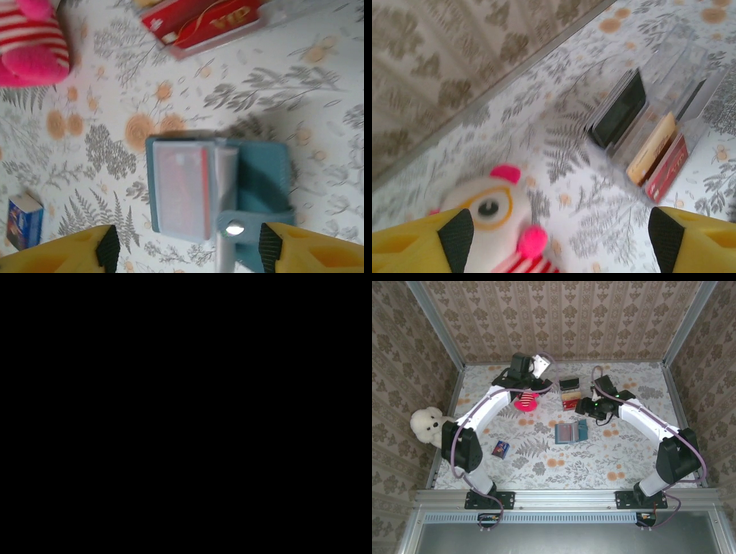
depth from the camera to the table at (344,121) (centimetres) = 17.8
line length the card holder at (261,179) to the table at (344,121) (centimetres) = 7.5
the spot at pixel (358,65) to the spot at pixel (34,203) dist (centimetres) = 43.5
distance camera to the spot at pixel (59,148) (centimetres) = 34.7
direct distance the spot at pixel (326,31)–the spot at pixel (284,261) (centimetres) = 17.1
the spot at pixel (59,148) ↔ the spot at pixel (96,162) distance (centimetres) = 7.5
